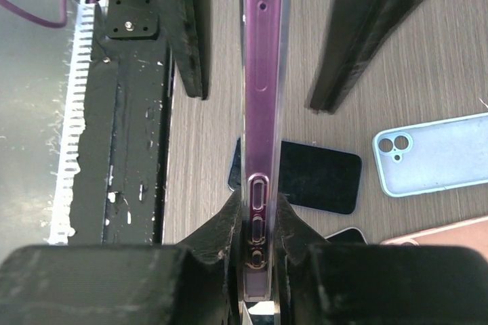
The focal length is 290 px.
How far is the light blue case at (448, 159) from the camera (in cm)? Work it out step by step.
Real size ≈ 7.8 cm
Endpoints: (442, 120), (454, 188)
Apparent size = √((454 - 442)² + (188 - 120)²) = 69 px
Distance = focal length · real size / apparent size = 290 · 7.8 / 69 = 32.8 cm
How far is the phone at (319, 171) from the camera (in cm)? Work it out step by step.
Real size ≈ 6.9 cm
Endpoints: (313, 208), (324, 148)
Apparent size = √((324 - 313)² + (208 - 148)²) = 61 px
Distance = focal length · real size / apparent size = 290 · 6.9 / 61 = 32.8 cm
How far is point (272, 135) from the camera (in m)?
0.079
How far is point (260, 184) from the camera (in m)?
0.087
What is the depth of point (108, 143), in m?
0.359
